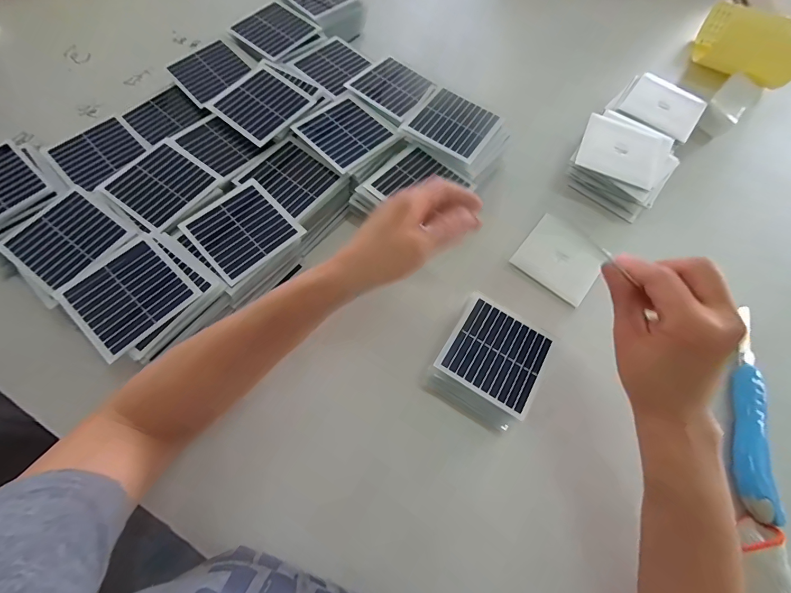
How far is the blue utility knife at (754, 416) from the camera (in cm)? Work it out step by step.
Opposite edges: (739, 307), (772, 525)
Actual span across the view ≈ 21.4 cm
Span in pixels = √((772 - 739)² + (525 - 307)²) = 220 px
Focal length ≈ 380 px
Depth = focal length × actual span / span in pixels = 380 × 21.4 / 220 = 37.0 cm
